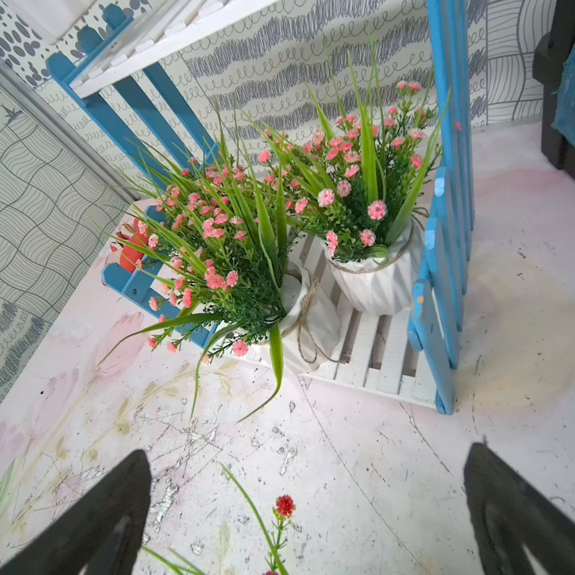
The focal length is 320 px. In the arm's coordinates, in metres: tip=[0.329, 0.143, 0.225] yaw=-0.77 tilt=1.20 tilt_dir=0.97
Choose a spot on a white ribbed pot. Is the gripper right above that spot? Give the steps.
White ribbed pot: at (309, 326)
Spot straight below the gripper: (417, 533)
Offset right in the image ≈ -0.051 m
Offset up in the image ≈ 0.134 m
Image right, in the arm's axes = (cos(yaw), sin(yaw)) = (cos(-0.77), sin(-0.77)) = (0.718, -0.696)
Image up, in the arm's axes = (-sin(yaw), cos(yaw)) = (0.696, 0.718)
Move = offset right × image right + offset up × image up = -0.051 × (0.718, -0.696) + 0.134 × (0.696, 0.718) = (0.057, 0.132) m
New position = tip + move = (0.329, 0.143) + (0.057, 0.132) = (0.386, 0.275) m
Length of the move = √(0.057² + 0.132²) = 0.144 m
Lined up (within 0.02 m)? 0.144 ≥ 0.02, so no
